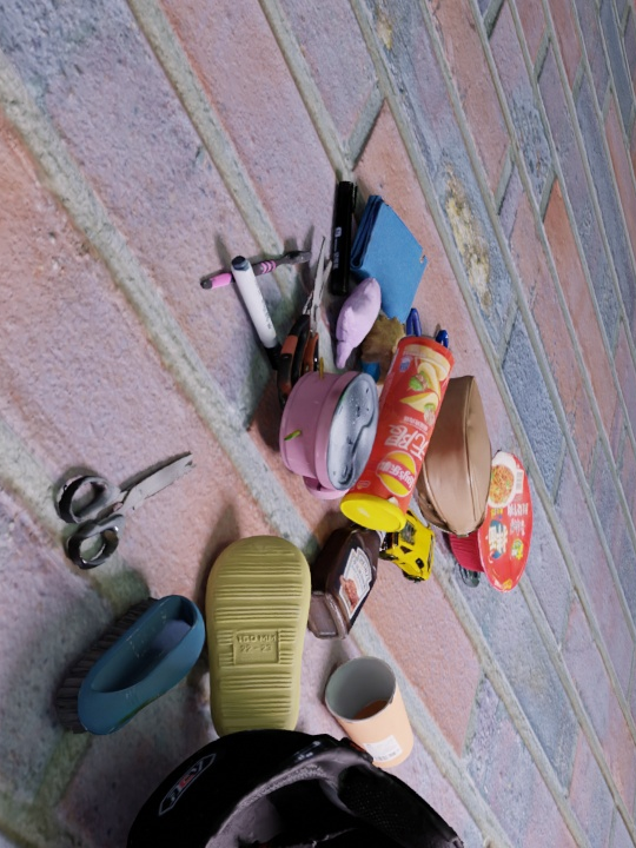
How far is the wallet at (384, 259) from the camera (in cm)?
128.3
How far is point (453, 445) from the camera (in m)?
1.301
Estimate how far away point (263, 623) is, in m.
0.917
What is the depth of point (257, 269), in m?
1.031
